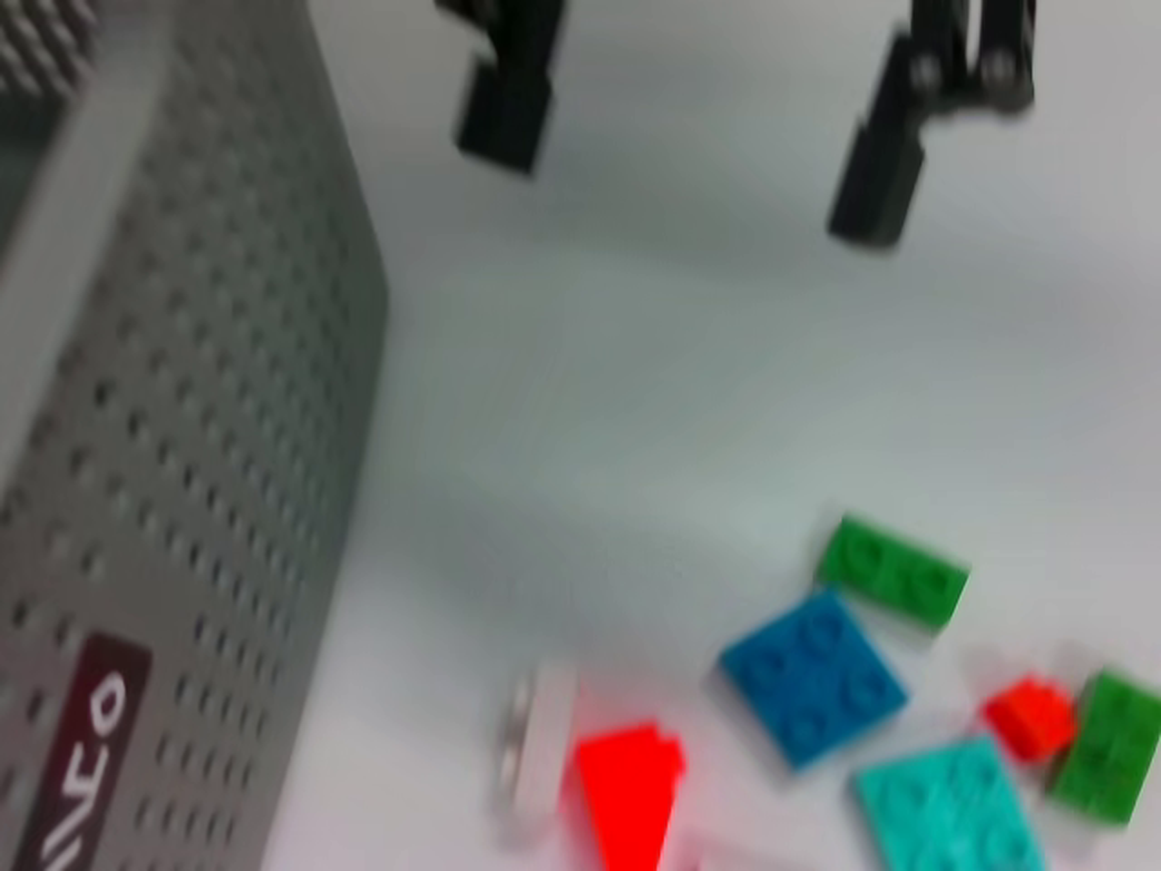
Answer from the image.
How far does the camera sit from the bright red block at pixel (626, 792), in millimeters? 235 millimeters
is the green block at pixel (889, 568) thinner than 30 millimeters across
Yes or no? Yes
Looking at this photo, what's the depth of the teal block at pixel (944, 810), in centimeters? 23.5 centimeters
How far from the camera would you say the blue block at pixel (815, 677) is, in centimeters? 24.7 centimeters
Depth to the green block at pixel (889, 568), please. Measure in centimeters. 25.7 centimeters
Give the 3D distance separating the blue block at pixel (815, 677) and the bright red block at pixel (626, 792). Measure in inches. 1.9 inches
